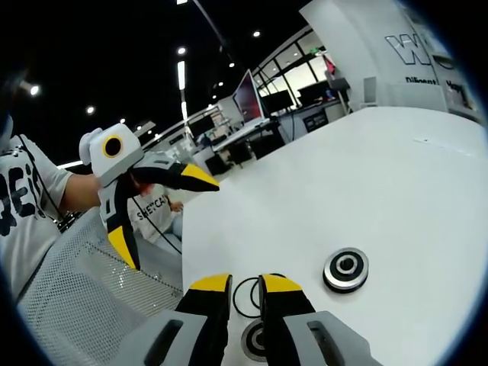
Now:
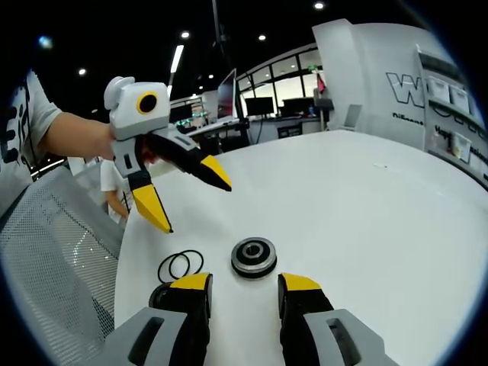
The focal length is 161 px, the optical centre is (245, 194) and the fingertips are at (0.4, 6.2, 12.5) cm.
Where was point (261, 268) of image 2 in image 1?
[355, 283]
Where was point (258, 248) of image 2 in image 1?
[352, 261]
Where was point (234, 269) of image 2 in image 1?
[326, 285]
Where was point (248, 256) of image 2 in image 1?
[342, 271]
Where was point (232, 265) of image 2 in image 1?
[325, 281]
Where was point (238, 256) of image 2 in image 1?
[331, 271]
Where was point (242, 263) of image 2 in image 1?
[336, 278]
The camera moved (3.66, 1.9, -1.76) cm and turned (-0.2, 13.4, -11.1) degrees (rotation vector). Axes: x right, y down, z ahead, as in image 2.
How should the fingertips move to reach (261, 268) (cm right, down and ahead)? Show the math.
Match in image 1: (355, 283)
Lens distortion: too large to triangulate
Depth ≈ 12.5 cm
Right of the camera ≈ 1.3 cm
Down from the camera ≈ 6.1 cm
From the fingertips = (right, down, depth) − fingertips = (1.3, 6.1, 12.5) − (0.4, 6.2, 12.5) = (0.9, -0.1, 0.0) cm
Between the fingers? yes
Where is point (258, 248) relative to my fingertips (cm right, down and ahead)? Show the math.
Match in image 1: (352, 261)
Lens distortion: too large to triangulate
Depth ≈ 14.3 cm
Right of the camera = (x − centre x) × depth ÷ focal length = (258 − 245) × 14.3 ÷ 161 = 1.2 cm
Down from the camera = (y − centre y) × depth ÷ focal length = (248 − 194) × 14.3 ÷ 161 = 4.8 cm
From the fingertips = (right, down, depth) − fingertips = (1.2, 4.8, 14.3) − (0.4, 6.2, 12.5) = (0.8, -1.4, 1.8) cm
Between the fingers? no
